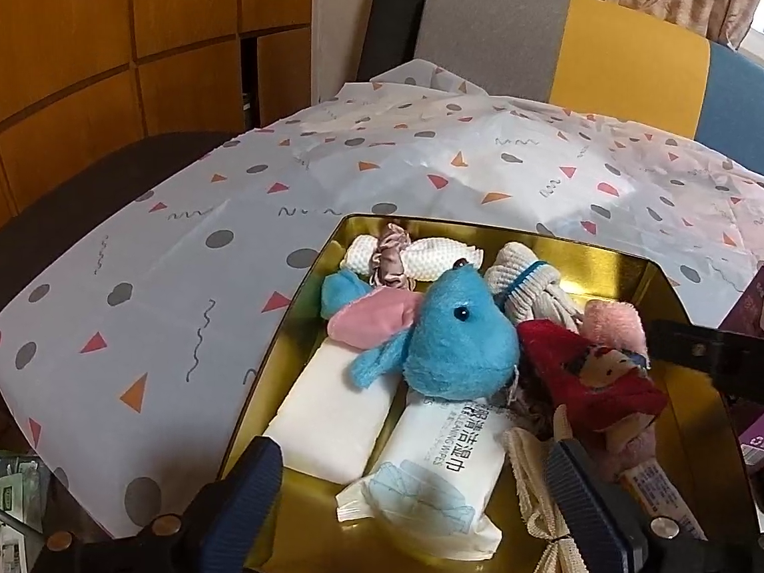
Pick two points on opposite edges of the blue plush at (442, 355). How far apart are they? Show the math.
True size: about 5.7 cm
Edge pixels: (411, 323), (486, 399)
Size in the image = sqrt((486 - 411)^2 + (399 - 323)^2) = 107 px
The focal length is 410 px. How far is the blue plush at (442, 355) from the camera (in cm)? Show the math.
Distance from the camera = focal length * true size / size in the image = 410 * 5.7 / 107 = 21.8 cm
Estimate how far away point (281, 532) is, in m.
0.192
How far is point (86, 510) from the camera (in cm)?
18.0
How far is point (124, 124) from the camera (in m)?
0.681
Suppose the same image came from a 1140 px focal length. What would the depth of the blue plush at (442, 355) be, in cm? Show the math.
Distance from the camera = focal length * true size / size in the image = 1140 * 5.7 / 107 = 60.7 cm
